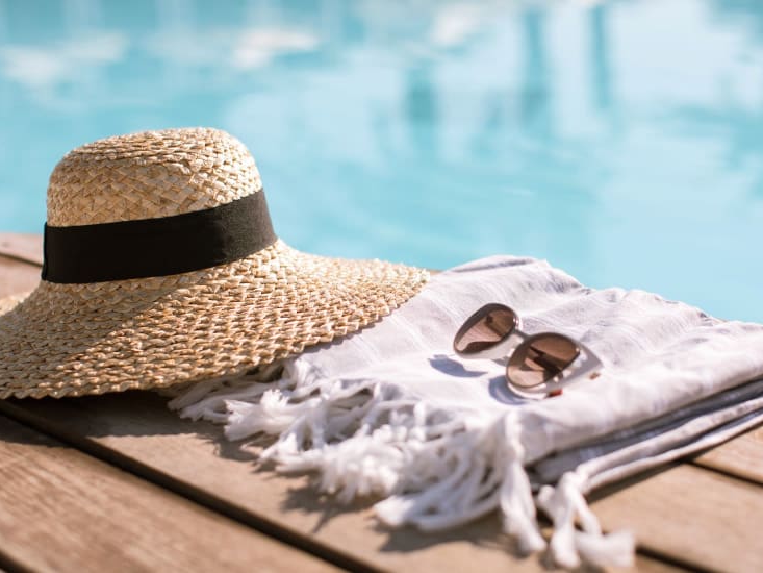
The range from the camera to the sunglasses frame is 4.0 ft.
